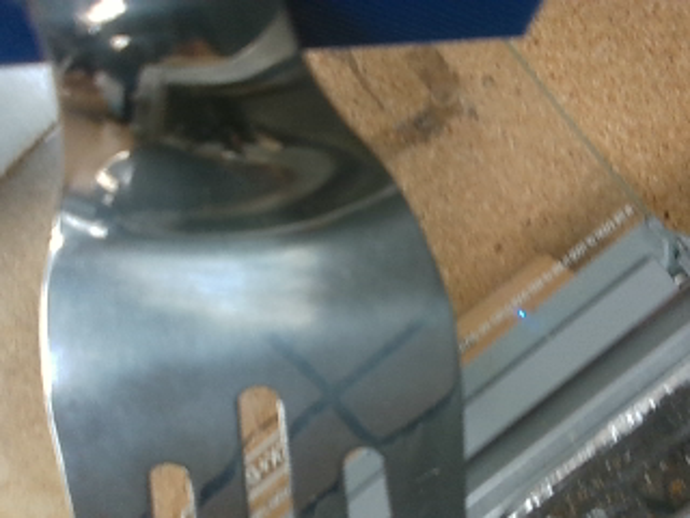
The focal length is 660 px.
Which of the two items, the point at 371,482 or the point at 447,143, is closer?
the point at 371,482

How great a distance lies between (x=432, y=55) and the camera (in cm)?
23.8

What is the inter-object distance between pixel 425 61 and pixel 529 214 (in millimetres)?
72

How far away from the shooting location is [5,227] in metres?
0.24

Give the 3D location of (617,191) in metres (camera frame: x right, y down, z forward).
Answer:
(0.102, -0.025, 0.259)

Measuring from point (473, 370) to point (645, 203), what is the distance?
11.3 centimetres

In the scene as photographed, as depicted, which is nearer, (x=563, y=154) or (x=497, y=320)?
(x=497, y=320)

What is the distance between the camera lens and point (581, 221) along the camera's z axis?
0.26 meters

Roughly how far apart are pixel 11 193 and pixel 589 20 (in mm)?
217

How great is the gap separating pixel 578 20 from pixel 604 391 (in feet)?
0.44

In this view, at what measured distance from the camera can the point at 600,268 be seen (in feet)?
0.64

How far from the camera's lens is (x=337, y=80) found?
9.36 inches

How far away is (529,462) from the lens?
0.634 feet

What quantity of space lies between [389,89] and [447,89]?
22 mm

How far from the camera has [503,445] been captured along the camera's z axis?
0.20m

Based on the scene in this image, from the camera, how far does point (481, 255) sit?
0.26 meters

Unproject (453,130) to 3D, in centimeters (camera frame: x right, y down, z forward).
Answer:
(3.7, -4.7, 24.7)

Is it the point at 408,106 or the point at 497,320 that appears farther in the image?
the point at 408,106

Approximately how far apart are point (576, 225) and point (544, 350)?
3.19 inches

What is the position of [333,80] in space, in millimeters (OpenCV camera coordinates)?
(-8, -63, 237)

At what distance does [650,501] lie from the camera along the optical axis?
0.22 m
